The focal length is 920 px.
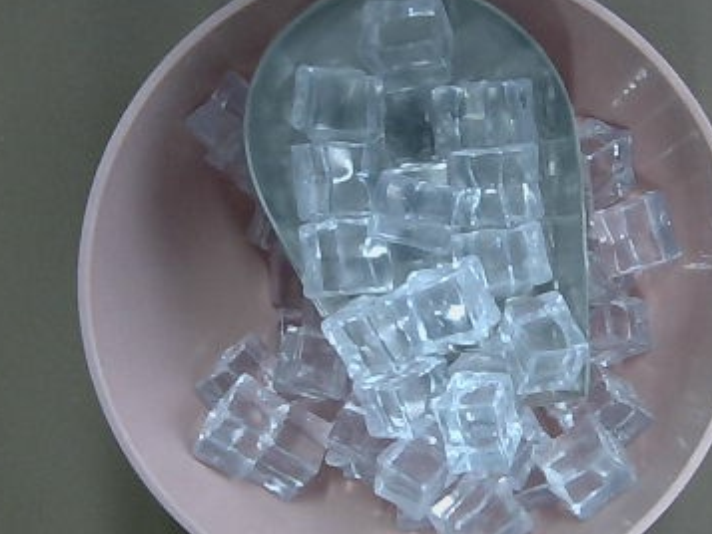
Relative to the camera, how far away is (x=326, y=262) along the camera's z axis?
0.29 m

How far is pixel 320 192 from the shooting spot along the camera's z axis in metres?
0.29

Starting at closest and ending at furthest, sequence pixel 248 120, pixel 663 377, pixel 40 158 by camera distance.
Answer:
pixel 248 120 → pixel 663 377 → pixel 40 158

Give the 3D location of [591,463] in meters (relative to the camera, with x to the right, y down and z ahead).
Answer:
(0.075, 0.063, 0.290)

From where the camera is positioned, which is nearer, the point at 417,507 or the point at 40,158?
the point at 417,507

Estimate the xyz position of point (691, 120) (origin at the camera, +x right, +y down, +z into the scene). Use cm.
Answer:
(9.8, -4.3, 26.3)

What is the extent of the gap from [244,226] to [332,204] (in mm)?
70

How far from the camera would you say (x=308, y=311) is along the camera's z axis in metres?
0.34

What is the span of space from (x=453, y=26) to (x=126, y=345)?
141 millimetres

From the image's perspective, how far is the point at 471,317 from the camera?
10.94 inches

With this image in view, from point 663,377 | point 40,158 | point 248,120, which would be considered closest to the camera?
point 248,120

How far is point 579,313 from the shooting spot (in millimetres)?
277

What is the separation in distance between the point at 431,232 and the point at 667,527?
0.17 meters

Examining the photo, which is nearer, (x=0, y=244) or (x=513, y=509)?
(x=513, y=509)

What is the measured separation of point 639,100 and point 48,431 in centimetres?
26.5

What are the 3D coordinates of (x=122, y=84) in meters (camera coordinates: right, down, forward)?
(-0.092, -0.072, 0.379)

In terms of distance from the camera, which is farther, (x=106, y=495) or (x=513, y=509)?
(x=106, y=495)

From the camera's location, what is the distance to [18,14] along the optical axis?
382 mm

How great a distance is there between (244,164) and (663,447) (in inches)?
6.52

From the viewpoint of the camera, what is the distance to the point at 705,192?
0.27 metres

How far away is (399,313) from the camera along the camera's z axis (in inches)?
11.12

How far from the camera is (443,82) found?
0.913 feet
